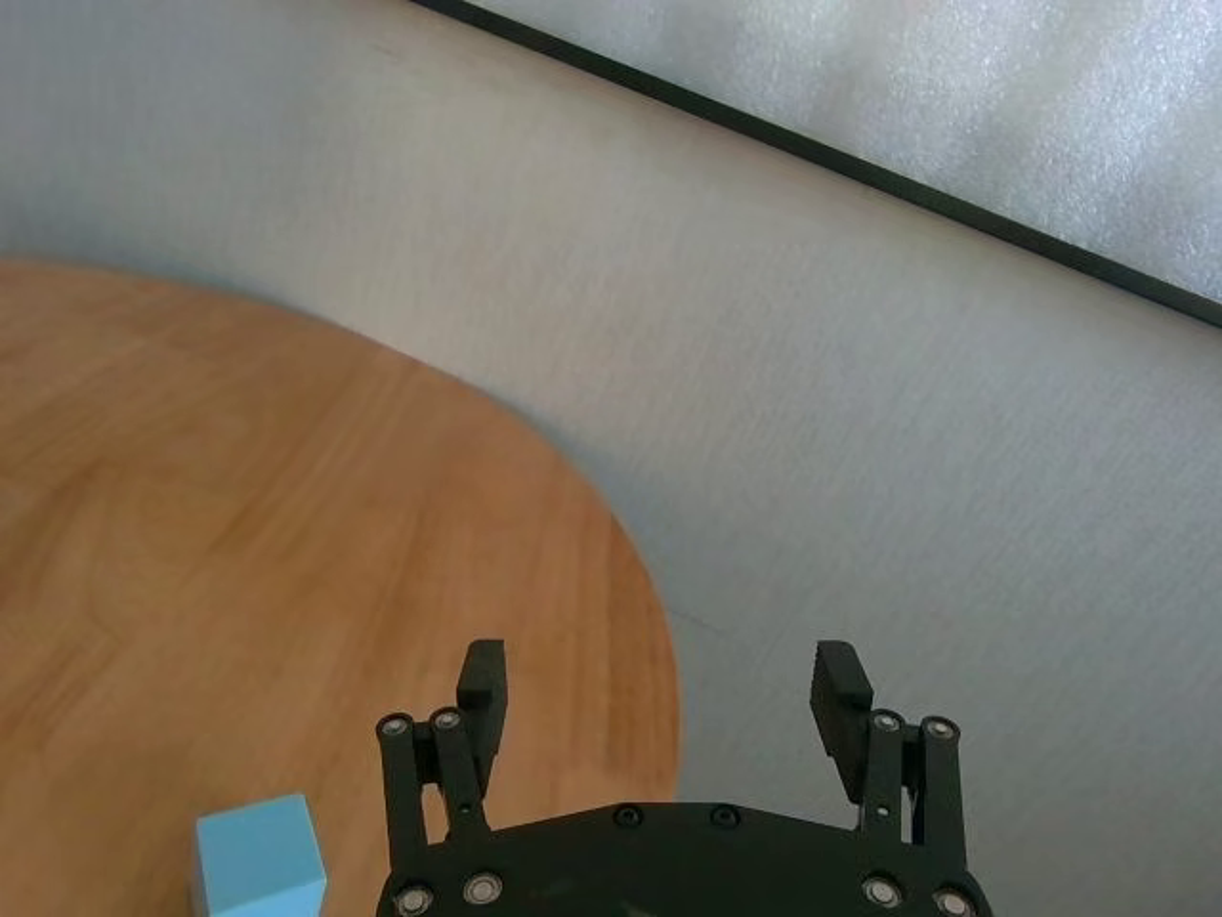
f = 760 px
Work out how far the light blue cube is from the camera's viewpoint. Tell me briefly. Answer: Around 0.212 m.
